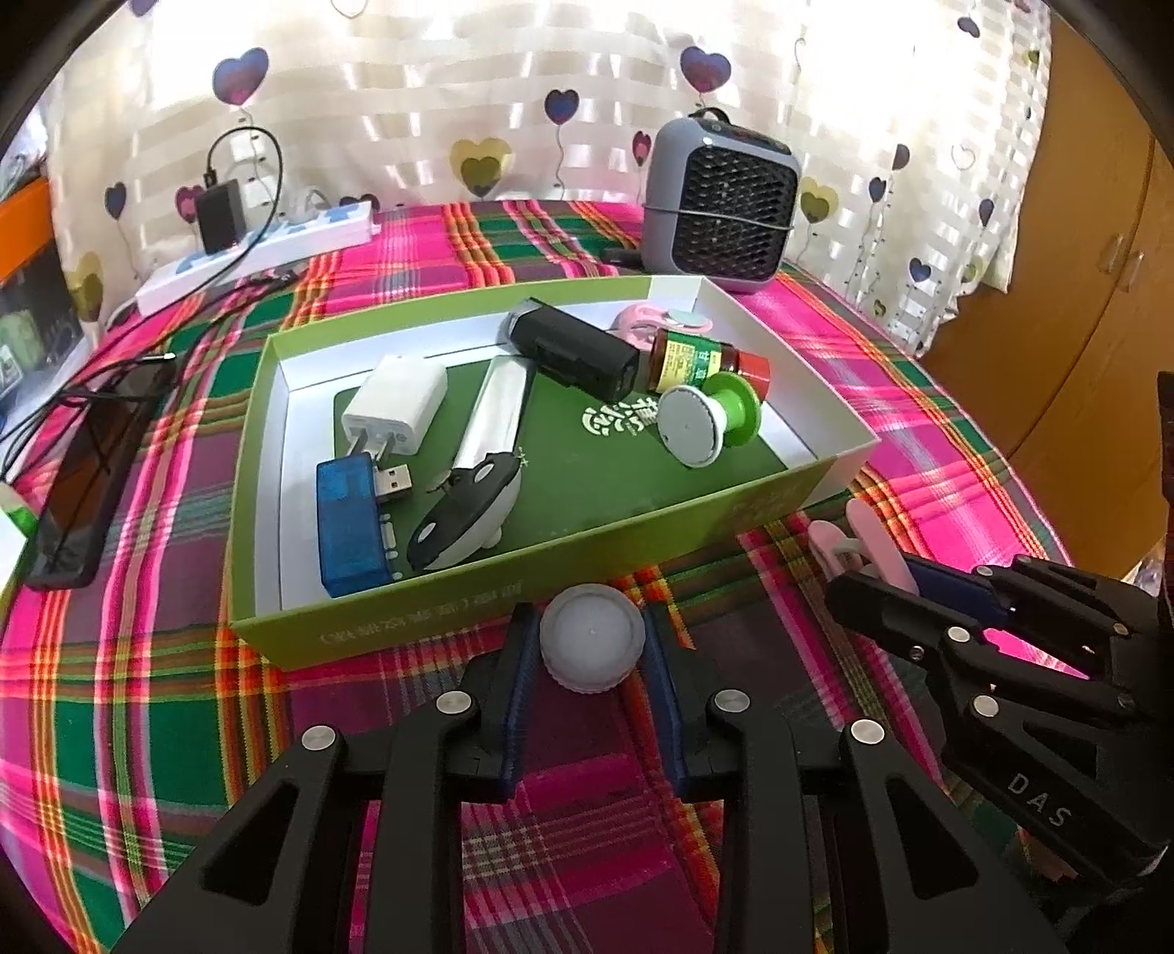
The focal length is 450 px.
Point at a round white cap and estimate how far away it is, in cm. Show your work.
Pixel: (593, 630)
Opposite edges: (592, 583), (592, 693)
Size in pixels = 693 - 583 = 110 px
Actual size ≈ 2.9 cm
Distance = focal length * actual size / size in pixels = 450 * 2.9 / 110 = 11.9 cm
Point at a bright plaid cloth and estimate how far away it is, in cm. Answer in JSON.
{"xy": [629, 872], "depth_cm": 9.1}
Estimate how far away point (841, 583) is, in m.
0.124
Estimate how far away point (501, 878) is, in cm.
8.6
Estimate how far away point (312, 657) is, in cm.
10.8
